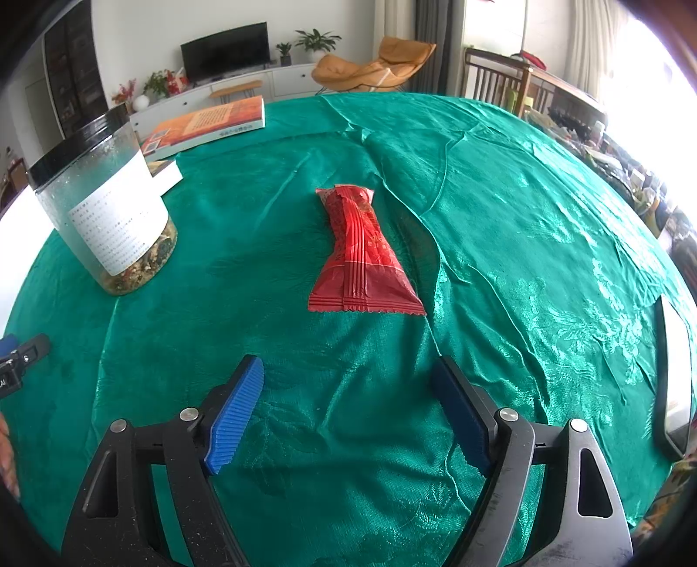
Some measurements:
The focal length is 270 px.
Q: The point at (x=157, y=246) — depth?
A: 6.1 inches.
Q: depth of the point at (x=272, y=366)
A: 4.7 inches.
Q: The point at (x=458, y=164) and the point at (x=377, y=85): which one is nearer to the camera?
A: The point at (x=458, y=164).
Q: The point at (x=471, y=291) — depth?
A: 5.6 inches.
Q: Next, the distance between the point at (x=542, y=170) and the point at (x=322, y=245).
A: 12.1 inches.
Q: The point at (x=322, y=245) and the point at (x=542, y=170): which is further from the camera?
A: The point at (x=542, y=170).
